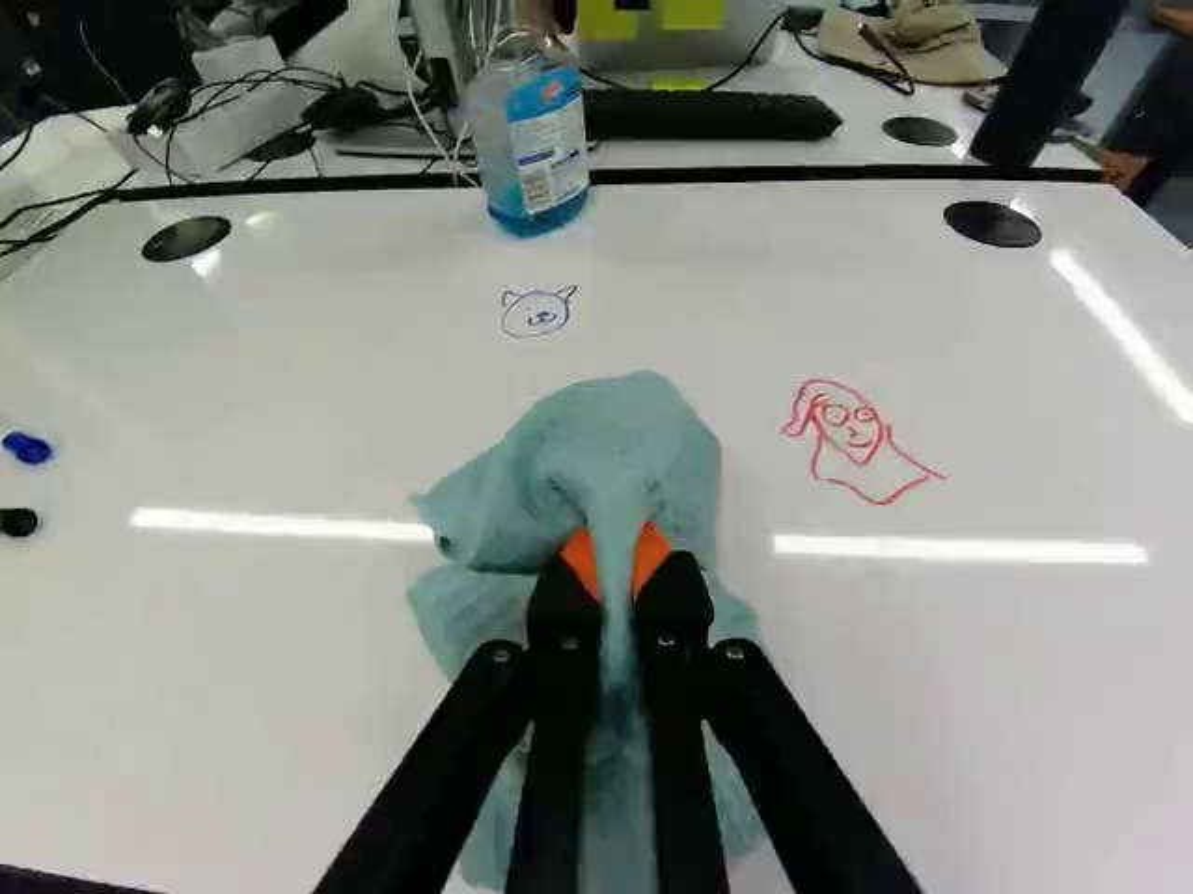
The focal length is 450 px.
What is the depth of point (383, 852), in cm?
8.0
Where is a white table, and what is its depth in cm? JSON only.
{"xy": [245, 652], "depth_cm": 21.5}
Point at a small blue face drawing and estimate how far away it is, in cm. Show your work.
Position in the image: (539, 311)
Edge pixels: (501, 315), (570, 311)
Span in the image = sqrt((570 - 501)^2 + (315 - 311)^2) = 69 px
True span ≈ 5.7 cm
Depth = focal length * true span / span in the image = 450 * 5.7 / 69 = 37.2 cm
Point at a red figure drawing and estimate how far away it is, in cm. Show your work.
Position in the image: (862, 442)
Edge pixels: (794, 392), (900, 498)
Span in the image = sqrt((900 - 794)^2 + (498 - 392)^2) = 150 px
True span ≈ 9.4 cm
Depth = focal length * true span / span in the image = 450 * 9.4 / 150 = 28.2 cm
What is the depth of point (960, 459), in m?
0.274
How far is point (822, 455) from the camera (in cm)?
27.9
